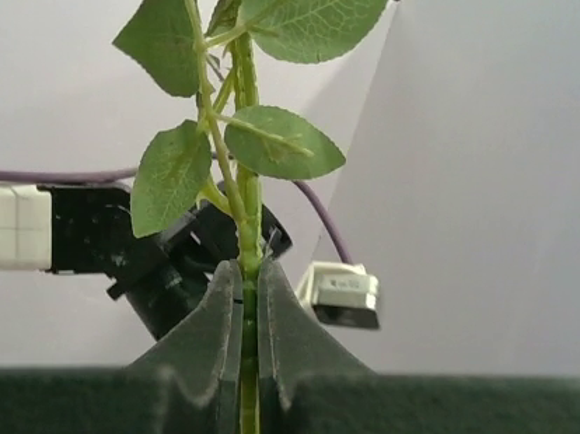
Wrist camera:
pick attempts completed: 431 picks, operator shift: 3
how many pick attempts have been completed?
431 picks
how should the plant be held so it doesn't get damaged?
gently, without crushing it
Say the depth of the green stem @ (248, 224). I need it in m. A rough figure will do.
0.13
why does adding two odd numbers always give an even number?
each odd number has one left over after pairing up, and the two leftovers make another pair.
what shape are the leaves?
oval with a pointed tip
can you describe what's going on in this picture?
a gripper with two dark fingers is holding a leafy green plant upright. behind it there's some black and white equipment with a purple cable, in front of a plain pale wall.
